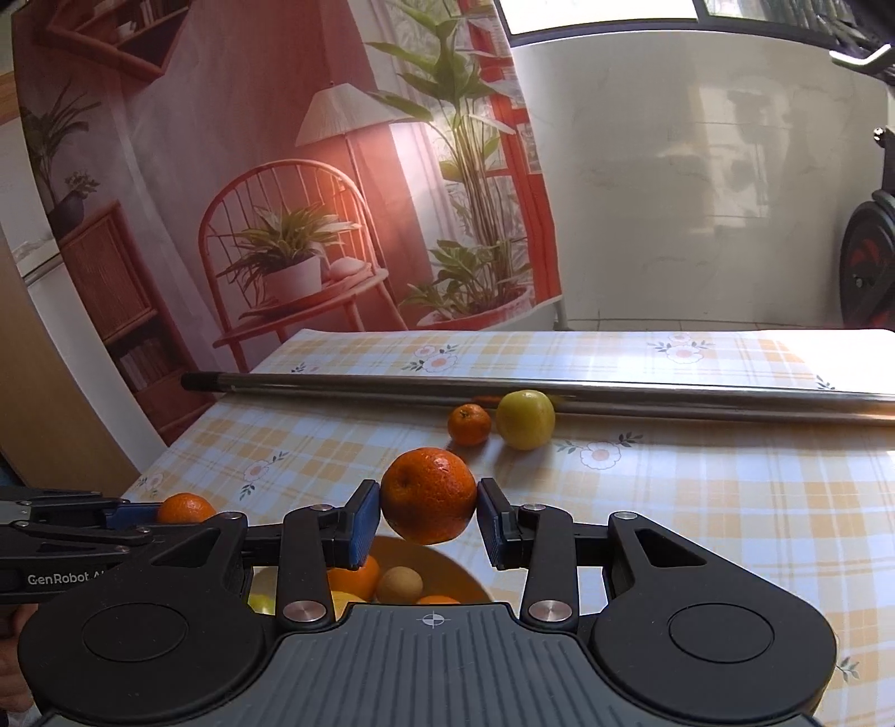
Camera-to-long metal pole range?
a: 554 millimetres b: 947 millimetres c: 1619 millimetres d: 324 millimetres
d
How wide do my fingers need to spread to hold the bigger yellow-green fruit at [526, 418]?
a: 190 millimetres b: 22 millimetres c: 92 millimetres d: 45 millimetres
d
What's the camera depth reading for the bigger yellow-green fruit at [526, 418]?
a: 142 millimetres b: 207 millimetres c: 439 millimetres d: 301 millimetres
d
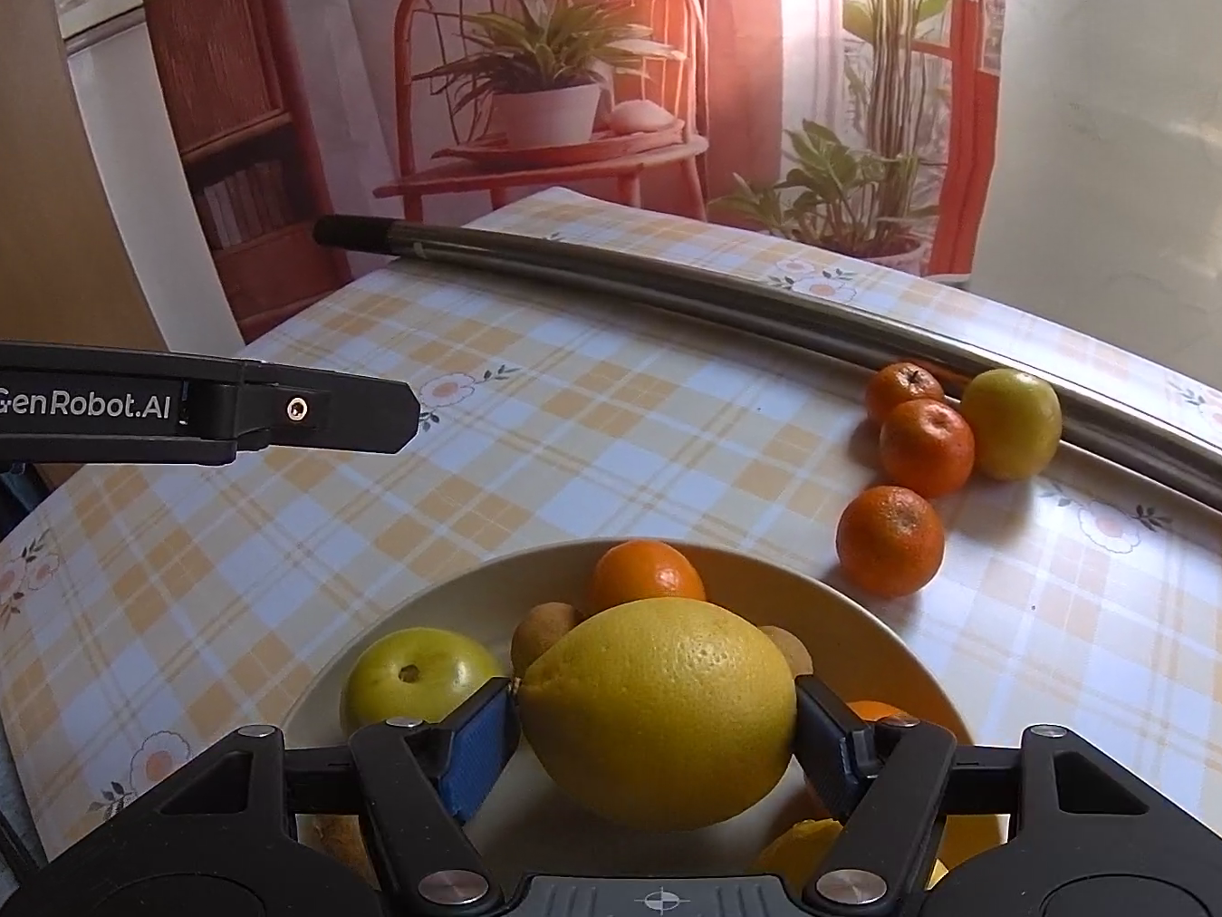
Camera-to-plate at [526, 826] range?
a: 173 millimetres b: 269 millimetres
a
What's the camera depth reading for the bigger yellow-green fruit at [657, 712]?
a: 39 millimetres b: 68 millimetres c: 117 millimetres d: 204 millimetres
c
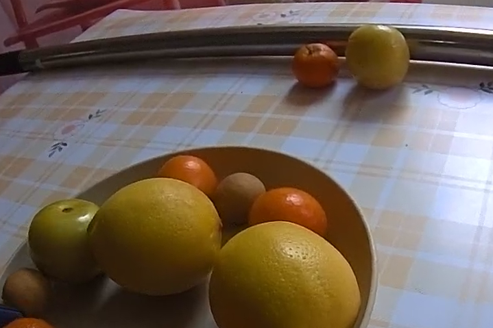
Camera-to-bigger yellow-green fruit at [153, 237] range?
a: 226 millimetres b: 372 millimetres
a
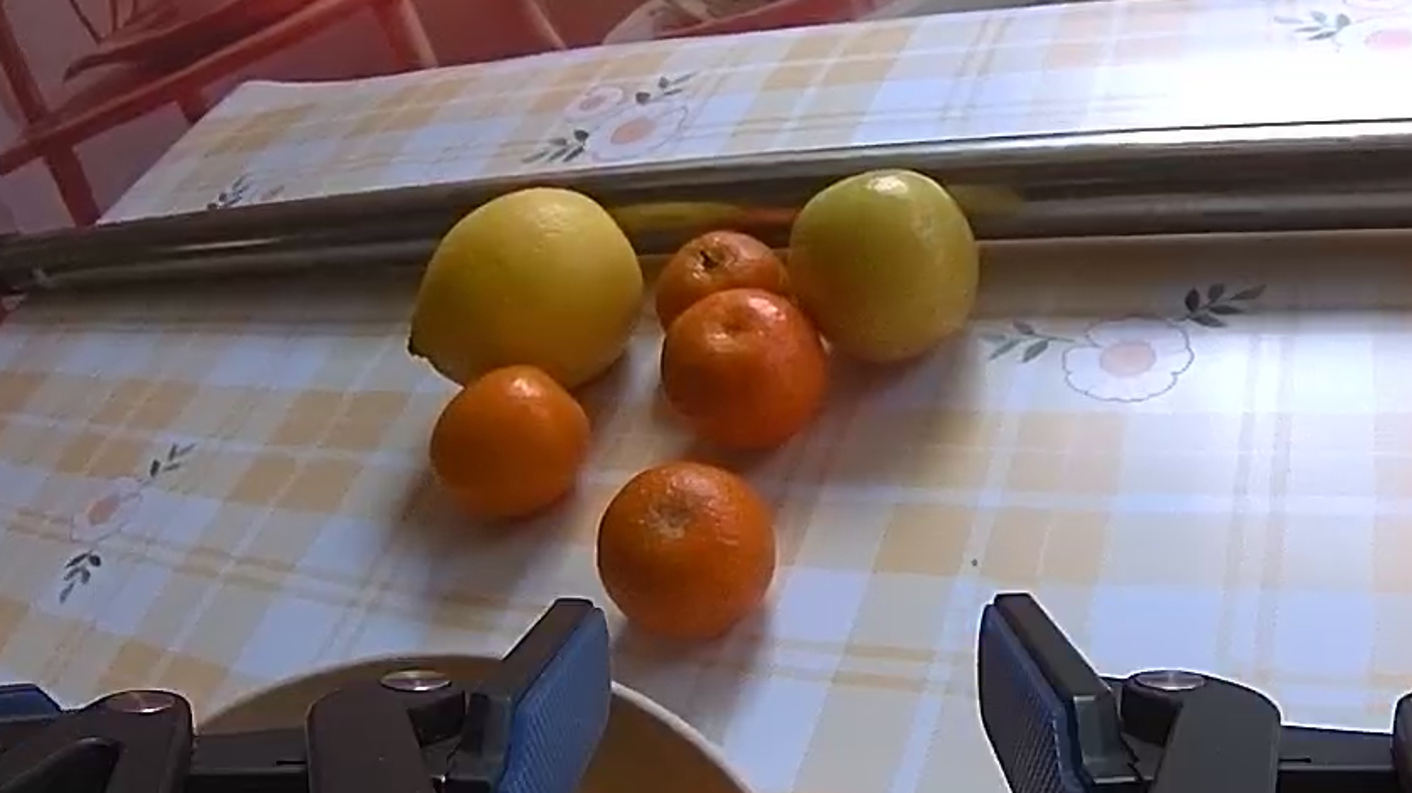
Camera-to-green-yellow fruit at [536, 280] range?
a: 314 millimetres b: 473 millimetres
a
